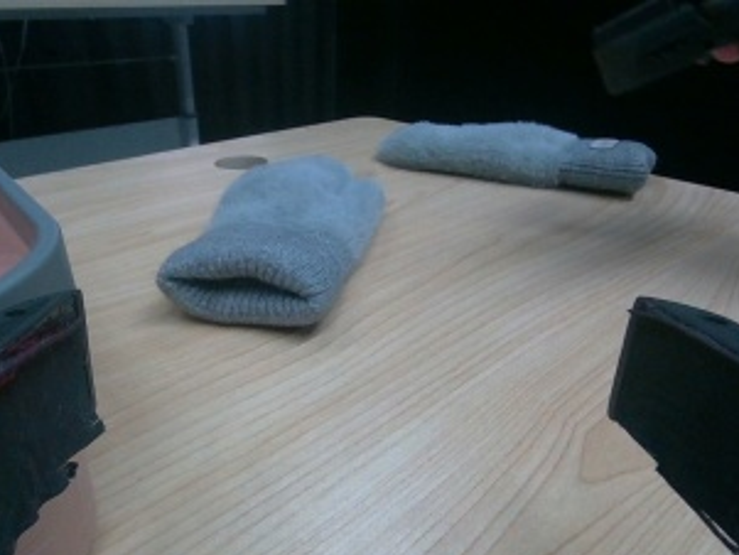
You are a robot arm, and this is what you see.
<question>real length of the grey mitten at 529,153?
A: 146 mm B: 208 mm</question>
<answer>B: 208 mm</answer>
